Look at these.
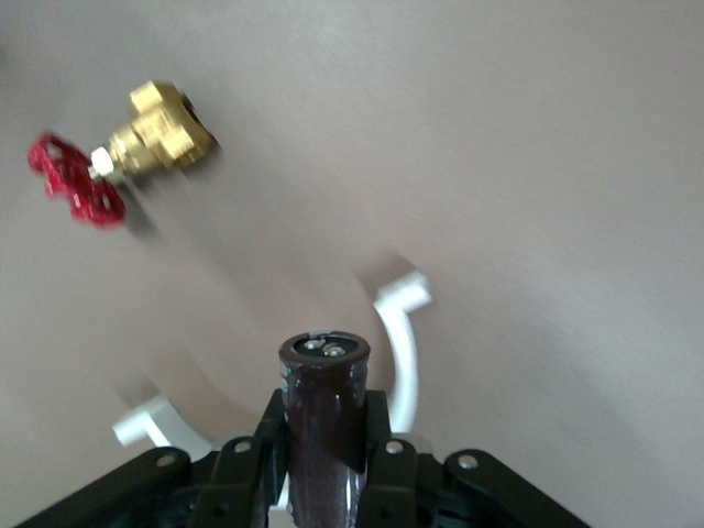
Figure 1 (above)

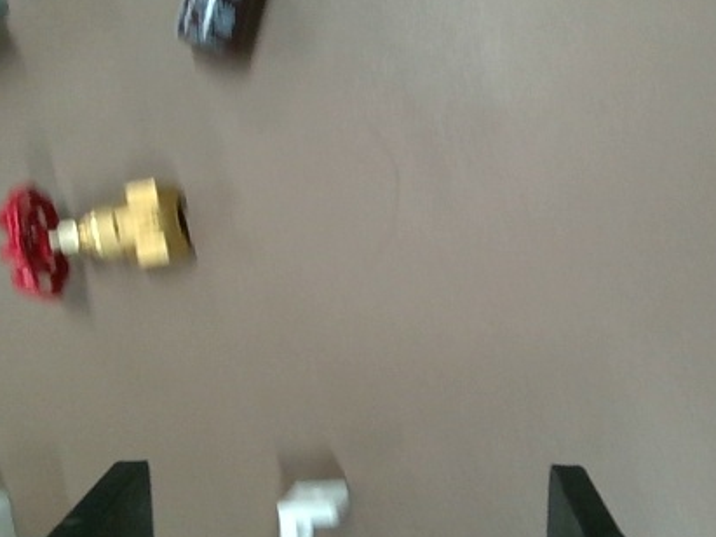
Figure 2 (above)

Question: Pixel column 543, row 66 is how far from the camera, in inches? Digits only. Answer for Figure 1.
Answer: 8.0

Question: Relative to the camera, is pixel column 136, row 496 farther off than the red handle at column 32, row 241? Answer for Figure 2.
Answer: No

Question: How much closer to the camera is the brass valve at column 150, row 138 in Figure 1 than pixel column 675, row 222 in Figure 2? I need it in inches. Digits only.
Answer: 3.1

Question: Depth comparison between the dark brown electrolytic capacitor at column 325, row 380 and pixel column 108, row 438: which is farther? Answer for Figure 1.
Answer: pixel column 108, row 438

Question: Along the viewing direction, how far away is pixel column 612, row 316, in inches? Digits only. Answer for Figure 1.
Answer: 9.0

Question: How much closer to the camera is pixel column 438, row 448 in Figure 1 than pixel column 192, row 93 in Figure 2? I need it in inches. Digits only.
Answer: 2.5

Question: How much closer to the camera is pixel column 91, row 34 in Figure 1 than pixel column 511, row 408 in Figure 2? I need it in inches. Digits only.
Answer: 3.3

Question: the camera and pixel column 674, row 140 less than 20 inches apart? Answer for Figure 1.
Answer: Yes

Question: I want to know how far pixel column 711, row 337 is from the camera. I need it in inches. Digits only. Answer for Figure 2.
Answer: 11.2

